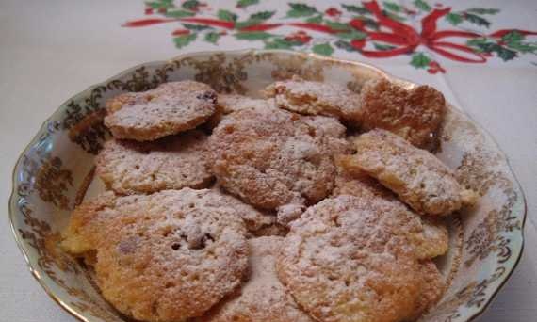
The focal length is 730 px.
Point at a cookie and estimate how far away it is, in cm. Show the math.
Pixel: (274, 157)
Edges: (210, 146), (334, 169)
Size in the image = √((334 - 210)² + (169 - 146)²) = 126 px
Actual size ≈ 6.0 cm
Depth = focal length · actual size / size in the image = 730 · 6.0 / 126 = 34.8 cm
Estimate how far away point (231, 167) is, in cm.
33.8
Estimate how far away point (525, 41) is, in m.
0.504
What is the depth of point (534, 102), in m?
0.445
